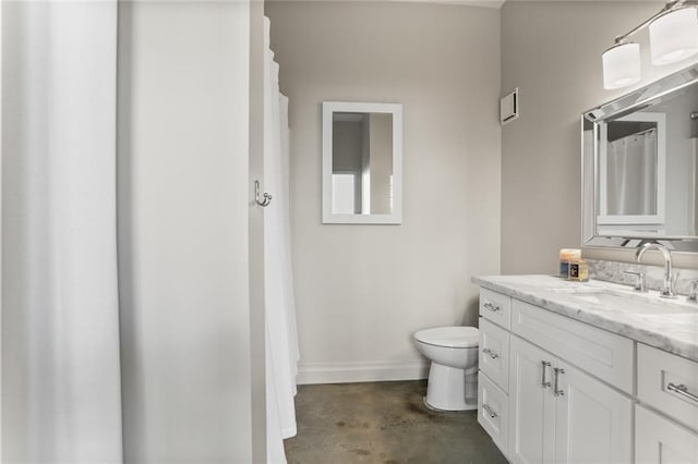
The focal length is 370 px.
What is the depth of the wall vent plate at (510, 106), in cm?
256.2
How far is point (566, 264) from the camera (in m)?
1.836
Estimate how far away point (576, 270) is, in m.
1.759
